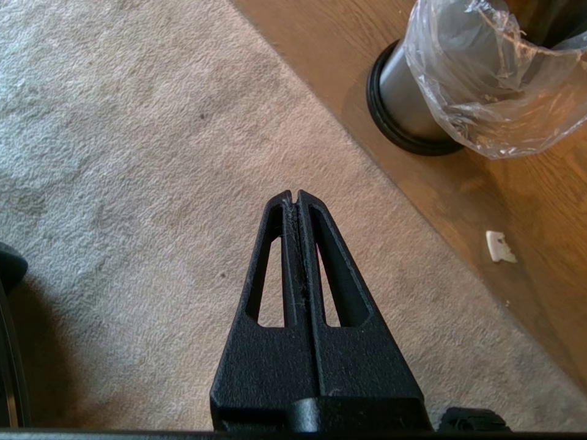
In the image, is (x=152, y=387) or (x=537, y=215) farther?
(x=537, y=215)

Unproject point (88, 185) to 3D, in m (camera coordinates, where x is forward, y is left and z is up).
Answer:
(0.666, 0.354, 0.059)

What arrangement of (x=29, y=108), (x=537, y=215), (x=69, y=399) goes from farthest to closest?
(x=537, y=215) → (x=29, y=108) → (x=69, y=399)

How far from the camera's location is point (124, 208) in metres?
0.667

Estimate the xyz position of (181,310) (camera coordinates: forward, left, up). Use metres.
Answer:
(0.652, 0.188, -0.152)

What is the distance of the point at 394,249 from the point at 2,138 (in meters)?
0.710

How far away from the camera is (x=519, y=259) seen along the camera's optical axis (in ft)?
2.419

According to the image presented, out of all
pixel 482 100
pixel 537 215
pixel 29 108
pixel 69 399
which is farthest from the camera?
pixel 537 215

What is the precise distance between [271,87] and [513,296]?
1.851ft

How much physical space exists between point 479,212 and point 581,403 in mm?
356

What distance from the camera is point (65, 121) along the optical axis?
680 mm

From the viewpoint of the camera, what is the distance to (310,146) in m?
0.727

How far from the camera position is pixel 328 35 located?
0.771 metres

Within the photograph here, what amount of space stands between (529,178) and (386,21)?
0.395 meters

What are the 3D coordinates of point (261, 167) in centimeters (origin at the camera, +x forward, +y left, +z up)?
(71.0, 5.9, 9.2)

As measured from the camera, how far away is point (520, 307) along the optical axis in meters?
0.722

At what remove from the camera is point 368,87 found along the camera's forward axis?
0.754 metres

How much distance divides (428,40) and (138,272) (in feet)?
1.792

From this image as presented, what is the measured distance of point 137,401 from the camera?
0.619 metres

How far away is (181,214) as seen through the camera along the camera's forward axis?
678mm

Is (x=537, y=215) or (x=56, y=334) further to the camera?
(x=537, y=215)

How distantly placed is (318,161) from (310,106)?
10.4 cm

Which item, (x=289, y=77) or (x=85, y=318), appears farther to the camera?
(x=289, y=77)
